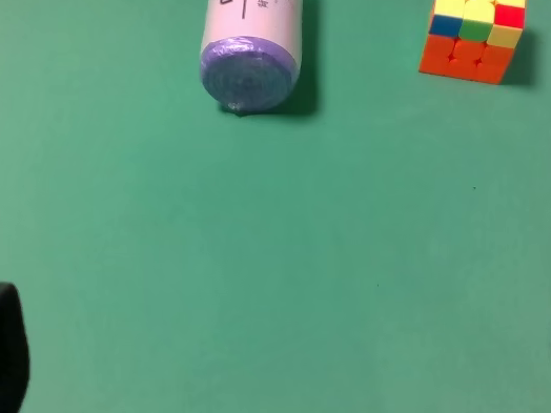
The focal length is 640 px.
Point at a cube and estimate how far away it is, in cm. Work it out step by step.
Position in the image: (477, 16)
Opposite edges: (432, 11), (521, 30)
Size in pixels = √((521 - 432)² + (30 - 11)²) = 91 px
Actual size ≈ 5.5 cm
Distance from the camera = focal length · actual size / size in pixels = 640 · 5.5 / 91 = 38.7 cm
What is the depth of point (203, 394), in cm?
33.8
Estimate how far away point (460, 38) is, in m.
0.407
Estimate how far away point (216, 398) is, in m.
0.337
